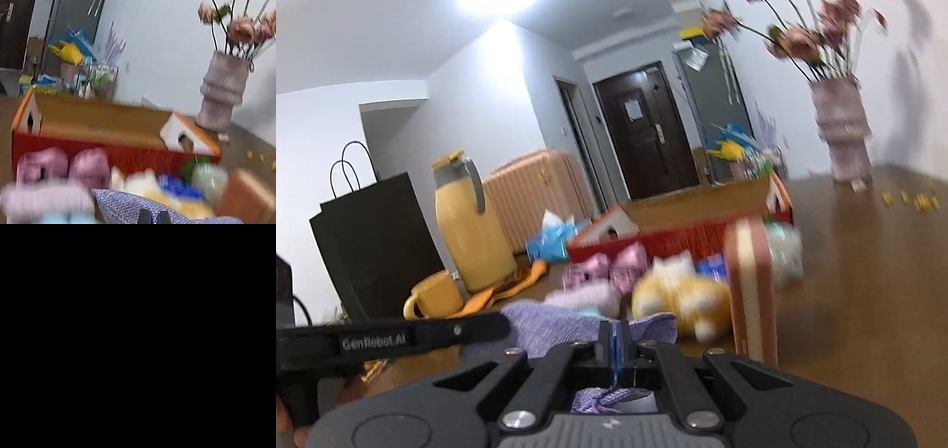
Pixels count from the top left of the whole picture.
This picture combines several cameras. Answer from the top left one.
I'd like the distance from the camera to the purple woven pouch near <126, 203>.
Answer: Approximately 0.158 metres.
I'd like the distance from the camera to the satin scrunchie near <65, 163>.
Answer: Approximately 0.356 metres.
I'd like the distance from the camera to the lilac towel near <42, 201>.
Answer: Approximately 0.277 metres.
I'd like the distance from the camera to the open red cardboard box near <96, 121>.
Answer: Approximately 0.605 metres.
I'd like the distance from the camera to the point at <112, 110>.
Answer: Approximately 0.612 metres.
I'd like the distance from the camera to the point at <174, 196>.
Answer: Approximately 0.344 metres.
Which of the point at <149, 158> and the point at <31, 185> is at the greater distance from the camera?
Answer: The point at <149, 158>.
